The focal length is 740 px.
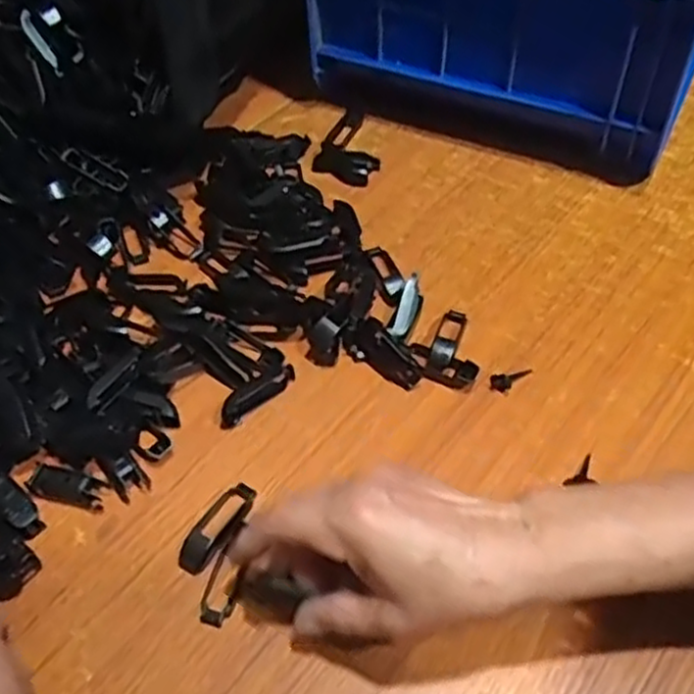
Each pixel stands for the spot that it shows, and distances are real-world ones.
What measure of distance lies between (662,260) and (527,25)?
19.3 cm

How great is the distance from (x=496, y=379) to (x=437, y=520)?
164 mm

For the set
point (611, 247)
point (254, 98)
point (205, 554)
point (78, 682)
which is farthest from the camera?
point (254, 98)

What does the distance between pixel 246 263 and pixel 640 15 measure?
0.309 meters

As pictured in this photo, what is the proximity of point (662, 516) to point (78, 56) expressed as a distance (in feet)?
1.692

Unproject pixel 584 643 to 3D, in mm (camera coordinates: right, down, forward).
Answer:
(121, 151, 375)

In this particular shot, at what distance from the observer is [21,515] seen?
1.368 feet

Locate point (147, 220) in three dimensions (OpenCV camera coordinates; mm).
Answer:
(-152, -97, 561)

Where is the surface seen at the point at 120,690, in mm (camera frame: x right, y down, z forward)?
(-114, 172, 370)

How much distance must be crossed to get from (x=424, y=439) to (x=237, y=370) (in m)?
0.129

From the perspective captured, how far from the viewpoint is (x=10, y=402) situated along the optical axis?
441 millimetres

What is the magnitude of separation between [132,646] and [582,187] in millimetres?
457

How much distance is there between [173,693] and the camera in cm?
36.8

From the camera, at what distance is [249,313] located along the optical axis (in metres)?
0.512

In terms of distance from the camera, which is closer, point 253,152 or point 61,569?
point 61,569

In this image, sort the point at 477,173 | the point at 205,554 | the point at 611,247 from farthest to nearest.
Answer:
the point at 477,173 → the point at 611,247 → the point at 205,554

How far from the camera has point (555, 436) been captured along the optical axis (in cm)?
45.0

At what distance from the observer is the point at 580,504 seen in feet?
1.092

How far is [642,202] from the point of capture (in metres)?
0.569

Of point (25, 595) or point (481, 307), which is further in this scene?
point (481, 307)

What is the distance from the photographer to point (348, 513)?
1.073 ft

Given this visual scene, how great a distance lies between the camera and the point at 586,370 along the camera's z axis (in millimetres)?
478

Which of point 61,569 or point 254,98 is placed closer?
point 61,569
